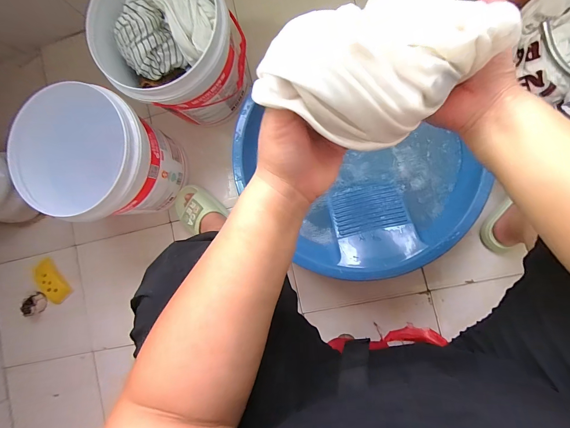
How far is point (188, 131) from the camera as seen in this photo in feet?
2.557

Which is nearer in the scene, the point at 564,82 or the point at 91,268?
the point at 564,82

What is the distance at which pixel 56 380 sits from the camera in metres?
0.896

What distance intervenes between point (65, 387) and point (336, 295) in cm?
89.0

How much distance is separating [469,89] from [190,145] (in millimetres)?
677

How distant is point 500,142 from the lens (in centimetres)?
24.6

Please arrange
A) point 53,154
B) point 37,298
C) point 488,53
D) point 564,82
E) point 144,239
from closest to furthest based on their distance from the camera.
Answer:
point 488,53
point 564,82
point 53,154
point 37,298
point 144,239

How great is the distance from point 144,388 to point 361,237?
0.465 metres

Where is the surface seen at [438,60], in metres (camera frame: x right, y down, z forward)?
(0.105, -0.105, 0.197)

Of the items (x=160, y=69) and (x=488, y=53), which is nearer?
(x=488, y=53)

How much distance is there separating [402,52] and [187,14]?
1.782ft

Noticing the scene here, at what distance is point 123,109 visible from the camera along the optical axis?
544mm

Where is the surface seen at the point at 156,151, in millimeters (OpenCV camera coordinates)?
(-277, -135, 627)

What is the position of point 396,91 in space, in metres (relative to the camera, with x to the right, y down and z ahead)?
(0.076, -0.082, 0.195)

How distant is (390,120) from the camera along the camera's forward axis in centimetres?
20.6

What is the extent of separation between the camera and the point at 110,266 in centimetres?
92.8

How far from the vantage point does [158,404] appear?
0.212 m

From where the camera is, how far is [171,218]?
80.4 centimetres

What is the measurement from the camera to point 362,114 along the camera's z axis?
0.199 metres

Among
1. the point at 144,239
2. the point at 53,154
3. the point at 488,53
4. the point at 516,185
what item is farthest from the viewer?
the point at 144,239

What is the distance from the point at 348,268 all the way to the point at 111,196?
47.1cm

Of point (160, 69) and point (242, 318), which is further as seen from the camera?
point (160, 69)

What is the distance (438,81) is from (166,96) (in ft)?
1.657
